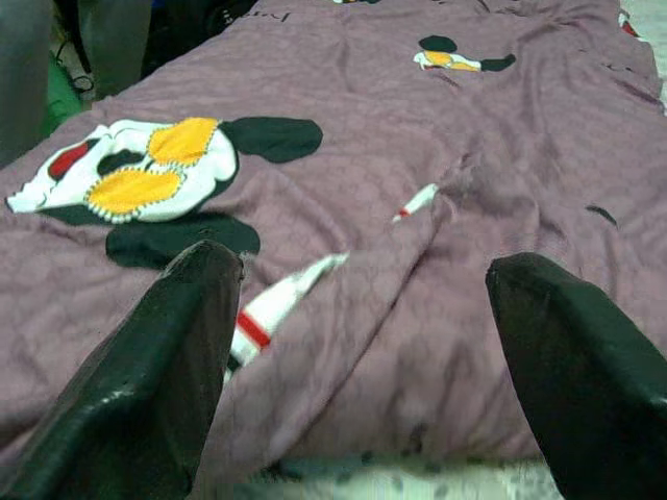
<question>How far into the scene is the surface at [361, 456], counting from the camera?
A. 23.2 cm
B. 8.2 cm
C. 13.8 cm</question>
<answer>A</answer>
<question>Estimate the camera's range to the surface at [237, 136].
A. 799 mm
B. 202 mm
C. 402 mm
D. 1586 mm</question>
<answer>C</answer>
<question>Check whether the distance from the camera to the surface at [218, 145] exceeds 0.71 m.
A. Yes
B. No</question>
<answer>B</answer>
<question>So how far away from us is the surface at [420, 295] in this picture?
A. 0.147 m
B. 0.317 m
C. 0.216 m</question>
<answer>C</answer>
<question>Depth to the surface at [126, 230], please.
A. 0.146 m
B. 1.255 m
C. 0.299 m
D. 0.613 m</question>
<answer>C</answer>
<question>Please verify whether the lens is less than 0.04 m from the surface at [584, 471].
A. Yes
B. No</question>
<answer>B</answer>
